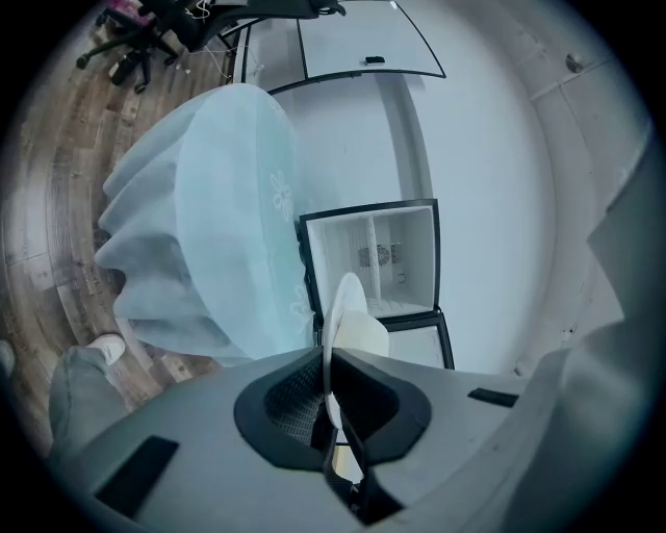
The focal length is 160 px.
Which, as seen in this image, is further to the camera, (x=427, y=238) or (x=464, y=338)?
(x=464, y=338)

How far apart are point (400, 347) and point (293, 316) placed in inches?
13.50

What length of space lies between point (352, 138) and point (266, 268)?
1053 mm

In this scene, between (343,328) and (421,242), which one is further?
(421,242)

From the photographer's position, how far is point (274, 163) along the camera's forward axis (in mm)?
379

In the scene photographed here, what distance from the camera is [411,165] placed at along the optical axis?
0.876 m

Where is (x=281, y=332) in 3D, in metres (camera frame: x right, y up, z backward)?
(-0.116, -0.149, -0.330)

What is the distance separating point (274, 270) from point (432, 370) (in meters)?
0.335

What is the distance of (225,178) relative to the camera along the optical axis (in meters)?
0.200

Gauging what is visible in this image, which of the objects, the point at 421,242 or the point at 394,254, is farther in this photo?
the point at 394,254

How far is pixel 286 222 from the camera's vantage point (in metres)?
0.439

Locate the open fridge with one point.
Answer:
(370,259)

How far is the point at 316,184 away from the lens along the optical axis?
959 mm

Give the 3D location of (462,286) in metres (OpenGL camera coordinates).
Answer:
(0.946, -0.147, -0.956)

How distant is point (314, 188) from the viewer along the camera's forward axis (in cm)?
96.5

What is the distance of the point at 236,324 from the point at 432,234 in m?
0.553

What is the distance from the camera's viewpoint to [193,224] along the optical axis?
14.7 centimetres

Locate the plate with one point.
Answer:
(343, 308)

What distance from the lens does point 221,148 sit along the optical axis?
184mm
